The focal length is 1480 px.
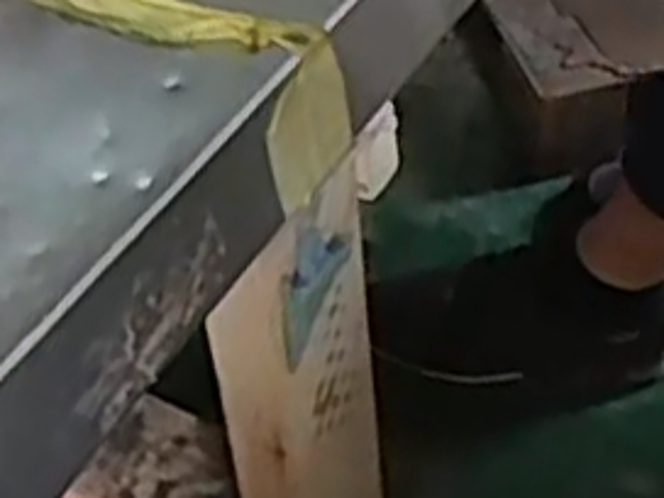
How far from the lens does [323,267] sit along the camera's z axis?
0.817 meters

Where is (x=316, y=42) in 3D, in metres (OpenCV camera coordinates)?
(-0.005, -0.067, 0.477)

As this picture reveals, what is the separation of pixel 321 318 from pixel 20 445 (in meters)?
0.464

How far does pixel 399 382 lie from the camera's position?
1.211 meters

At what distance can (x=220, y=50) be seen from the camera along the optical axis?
0.476 m

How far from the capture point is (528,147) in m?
1.381

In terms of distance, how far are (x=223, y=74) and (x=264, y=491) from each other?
0.498 meters

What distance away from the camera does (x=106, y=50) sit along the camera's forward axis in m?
0.482

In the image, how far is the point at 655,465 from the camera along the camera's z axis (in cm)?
116.3

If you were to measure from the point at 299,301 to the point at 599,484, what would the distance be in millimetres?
438

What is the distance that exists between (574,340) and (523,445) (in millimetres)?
92

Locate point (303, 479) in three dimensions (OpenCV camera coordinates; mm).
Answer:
(-16, 139, 917)

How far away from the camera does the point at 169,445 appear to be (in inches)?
44.26

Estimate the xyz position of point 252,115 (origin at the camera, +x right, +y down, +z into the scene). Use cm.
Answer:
(-2.5, -4.1, 46.0)

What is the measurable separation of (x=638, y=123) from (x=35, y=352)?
1026mm

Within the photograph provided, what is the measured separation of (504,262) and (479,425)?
0.437 ft

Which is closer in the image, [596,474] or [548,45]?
[596,474]

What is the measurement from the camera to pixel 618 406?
1239mm

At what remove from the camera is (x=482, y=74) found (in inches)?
58.04
